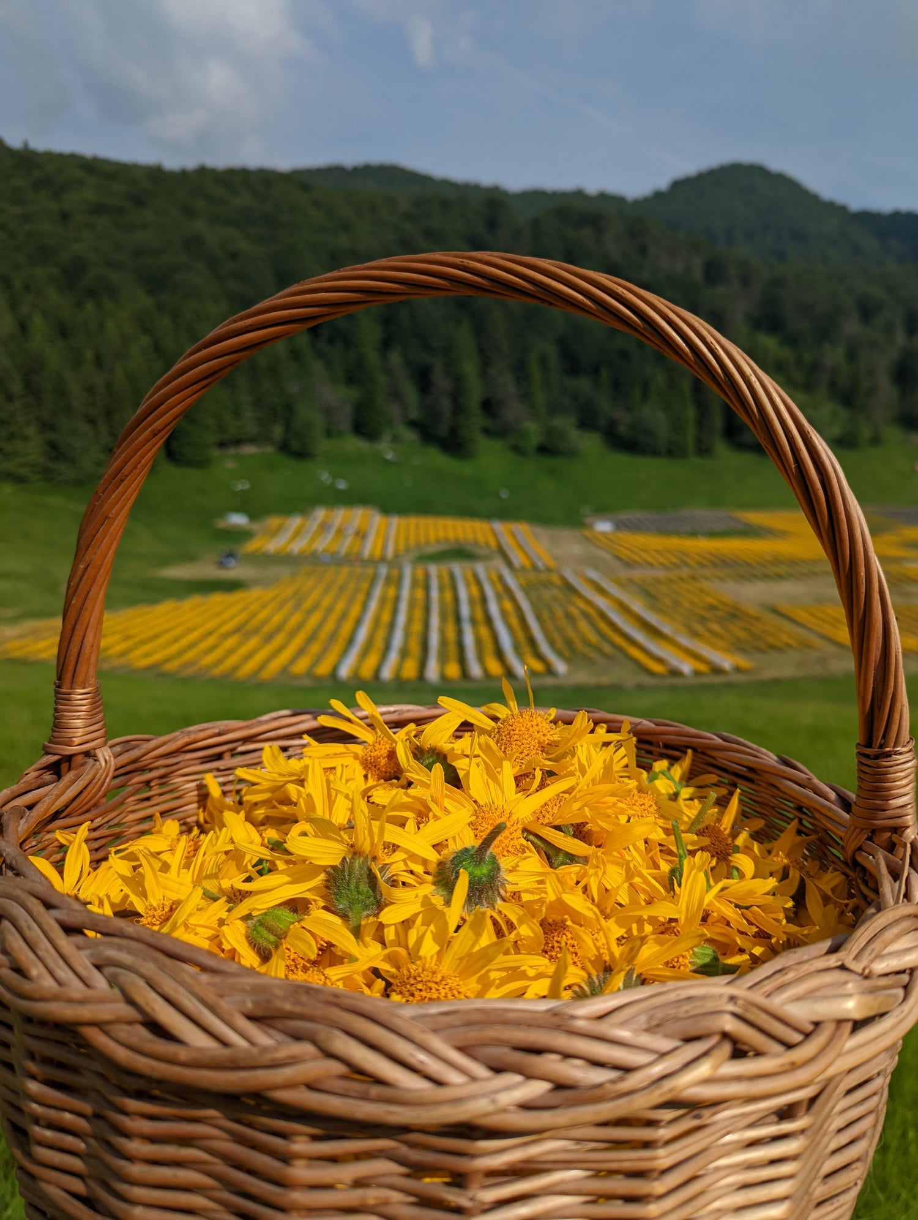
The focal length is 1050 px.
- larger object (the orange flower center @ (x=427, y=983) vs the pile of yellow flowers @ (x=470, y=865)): The pile of yellow flowers.
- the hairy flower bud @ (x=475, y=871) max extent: 3.3 centimeters.
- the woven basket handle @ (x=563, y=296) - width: 28.0 centimeters.
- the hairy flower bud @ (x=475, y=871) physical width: 2.3 centimeters.
